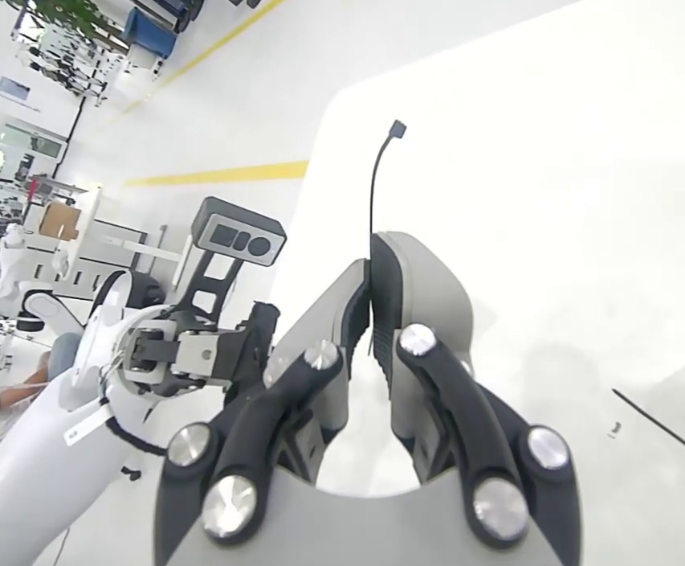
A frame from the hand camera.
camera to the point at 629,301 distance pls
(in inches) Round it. Maybe 10 in.
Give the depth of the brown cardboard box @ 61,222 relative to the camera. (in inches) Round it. That's 101 in.
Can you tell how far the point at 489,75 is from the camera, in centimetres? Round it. I'd estimate 39 cm.
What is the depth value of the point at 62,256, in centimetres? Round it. Around 256 cm.
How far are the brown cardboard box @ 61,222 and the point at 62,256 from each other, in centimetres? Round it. Close to 23 cm.
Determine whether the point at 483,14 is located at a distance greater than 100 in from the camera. No
